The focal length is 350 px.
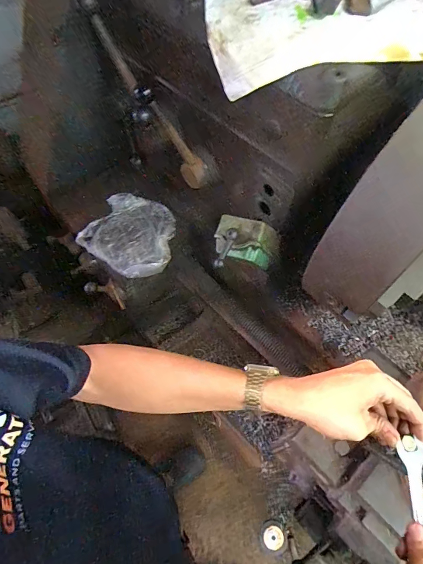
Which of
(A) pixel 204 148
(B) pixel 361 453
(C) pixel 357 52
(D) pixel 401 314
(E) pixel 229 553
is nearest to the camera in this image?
(C) pixel 357 52

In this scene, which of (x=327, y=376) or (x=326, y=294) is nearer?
(x=327, y=376)

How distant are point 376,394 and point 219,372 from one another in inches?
6.20

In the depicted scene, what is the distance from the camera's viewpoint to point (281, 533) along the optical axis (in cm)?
120.1

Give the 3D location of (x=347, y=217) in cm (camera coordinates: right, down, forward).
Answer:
(16.9, -8.1, 43.8)

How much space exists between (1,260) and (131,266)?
1.520 feet

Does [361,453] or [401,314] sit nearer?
[361,453]

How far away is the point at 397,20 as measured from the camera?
1.545ft

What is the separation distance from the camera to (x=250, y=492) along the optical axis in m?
1.28

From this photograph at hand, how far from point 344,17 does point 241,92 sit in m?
0.17

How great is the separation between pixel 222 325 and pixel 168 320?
15.9 centimetres

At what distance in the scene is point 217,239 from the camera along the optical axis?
622mm

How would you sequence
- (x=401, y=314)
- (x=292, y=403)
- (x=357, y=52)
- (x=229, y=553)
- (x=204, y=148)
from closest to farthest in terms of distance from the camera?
(x=292, y=403) → (x=357, y=52) → (x=204, y=148) → (x=401, y=314) → (x=229, y=553)

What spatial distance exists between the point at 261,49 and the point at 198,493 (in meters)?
1.38

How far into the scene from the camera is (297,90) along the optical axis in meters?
0.47

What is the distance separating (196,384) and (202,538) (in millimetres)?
1154

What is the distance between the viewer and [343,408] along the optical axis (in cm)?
34.1

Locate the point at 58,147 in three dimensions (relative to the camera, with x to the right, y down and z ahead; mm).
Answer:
(-382, -335, 882)

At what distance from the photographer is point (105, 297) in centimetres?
102.6

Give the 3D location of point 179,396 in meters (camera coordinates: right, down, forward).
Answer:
(-0.035, 0.125, 0.384)

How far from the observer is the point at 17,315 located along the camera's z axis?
3.482 ft

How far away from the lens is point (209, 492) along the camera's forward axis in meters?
1.30

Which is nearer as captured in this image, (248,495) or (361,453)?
(361,453)
